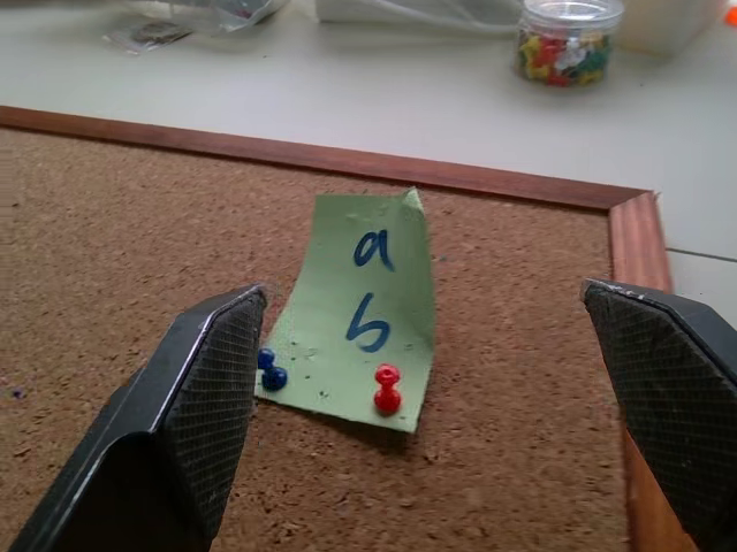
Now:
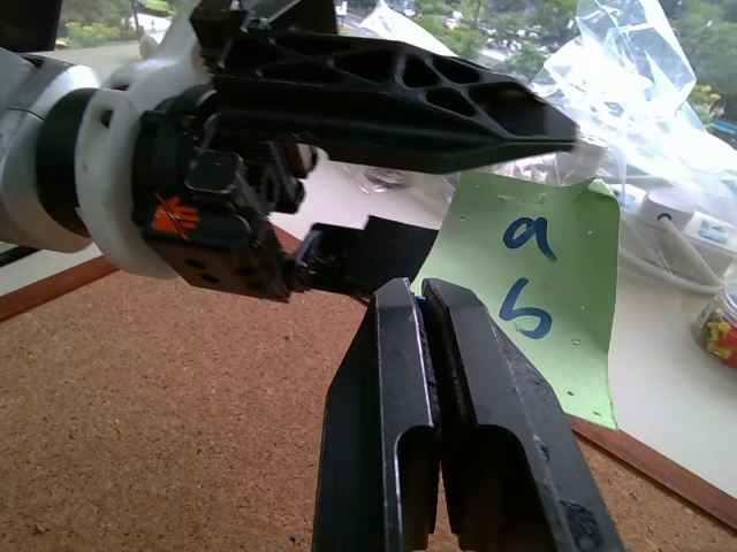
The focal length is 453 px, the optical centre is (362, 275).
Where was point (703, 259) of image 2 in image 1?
out of view
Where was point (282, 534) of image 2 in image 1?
[2, 394]
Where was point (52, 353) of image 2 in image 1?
out of view
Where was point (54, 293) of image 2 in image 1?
out of view
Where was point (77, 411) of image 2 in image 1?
out of view
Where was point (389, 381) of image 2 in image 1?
on the gripper
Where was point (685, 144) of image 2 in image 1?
out of view
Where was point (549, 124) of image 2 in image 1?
out of view
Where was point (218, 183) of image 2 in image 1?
out of view
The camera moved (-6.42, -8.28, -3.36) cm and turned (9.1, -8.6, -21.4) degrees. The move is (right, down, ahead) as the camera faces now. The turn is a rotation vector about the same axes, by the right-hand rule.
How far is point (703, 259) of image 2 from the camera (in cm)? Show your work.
Match in image 1: out of view, so can't triangulate
Depth: about 37.3 cm
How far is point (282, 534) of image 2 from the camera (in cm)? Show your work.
Match in image 1: (2, 394)
Lens distortion: too large to triangulate
Depth: about 17.5 cm
